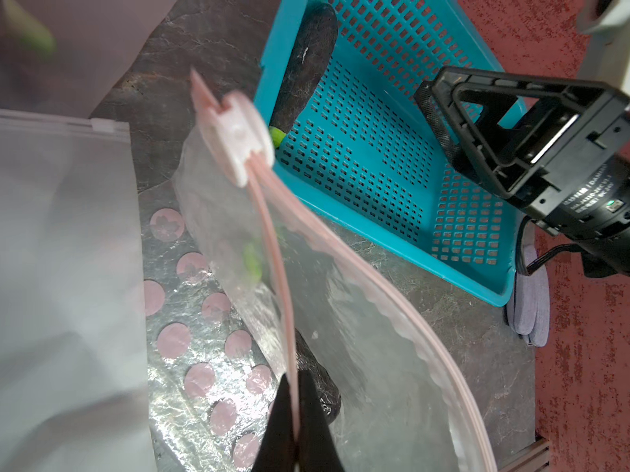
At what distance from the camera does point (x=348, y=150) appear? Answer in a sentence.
The distance from the camera to point (x=348, y=150) is 33.2 centimeters.
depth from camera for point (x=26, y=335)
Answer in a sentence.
The depth of point (x=26, y=335) is 15.9 centimeters.
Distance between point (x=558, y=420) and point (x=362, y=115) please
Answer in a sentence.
The straight-line distance between point (x=558, y=420) and point (x=362, y=115) is 76.6 centimeters.
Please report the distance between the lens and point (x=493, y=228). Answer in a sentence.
The depth of point (x=493, y=228) is 36.0 centimeters.
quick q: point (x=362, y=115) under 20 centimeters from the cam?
No.
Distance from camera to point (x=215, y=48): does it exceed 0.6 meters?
No.
